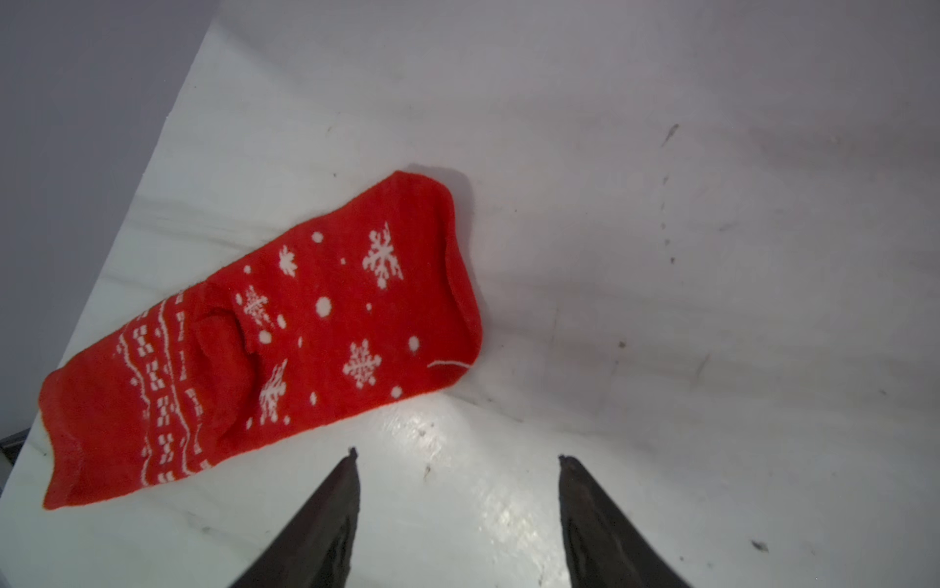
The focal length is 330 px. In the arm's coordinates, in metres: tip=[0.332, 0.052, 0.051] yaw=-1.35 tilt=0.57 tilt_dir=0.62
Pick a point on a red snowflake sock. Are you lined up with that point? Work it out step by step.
Red snowflake sock: at (334, 325)
Where the gripper would land: (482, 434)
Gap right in the picture ≈ -0.057 m
Gap up in the picture ≈ 0.038 m
Picture right, in the arm's axes = (cos(yaw), sin(yaw)) = (cos(-1.35), sin(-1.35)) = (0.219, -0.976)
Picture up, in the arm's axes = (-sin(yaw), cos(yaw)) = (0.976, 0.219)
Move = gap right * picture right + gap up * picture up = -0.057 * (0.219, -0.976) + 0.038 * (0.976, 0.219) = (0.025, 0.064) m
New position = tip + move = (0.332, 0.052) + (0.025, 0.064) = (0.357, 0.116) m
Length of the move = sqrt(0.025^2 + 0.064^2) = 0.069 m
Lined up (within 0.02 m)? 0.069 >= 0.02, so no
